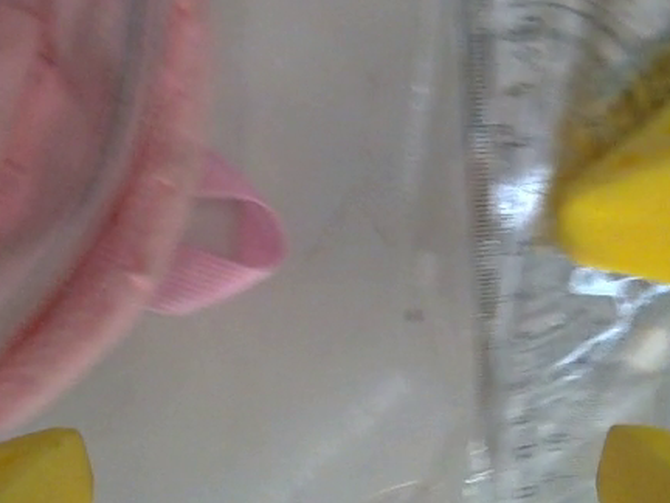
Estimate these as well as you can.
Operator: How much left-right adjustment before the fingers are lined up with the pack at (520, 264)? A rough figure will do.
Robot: 8cm to the right
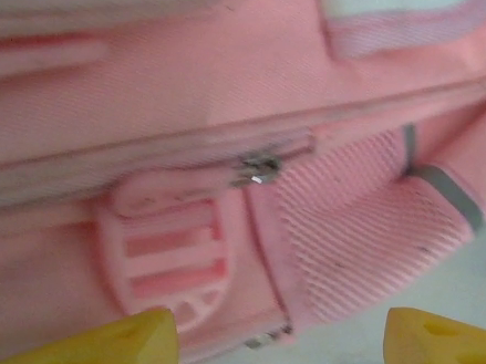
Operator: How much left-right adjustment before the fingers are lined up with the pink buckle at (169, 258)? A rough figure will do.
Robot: 3cm to the left
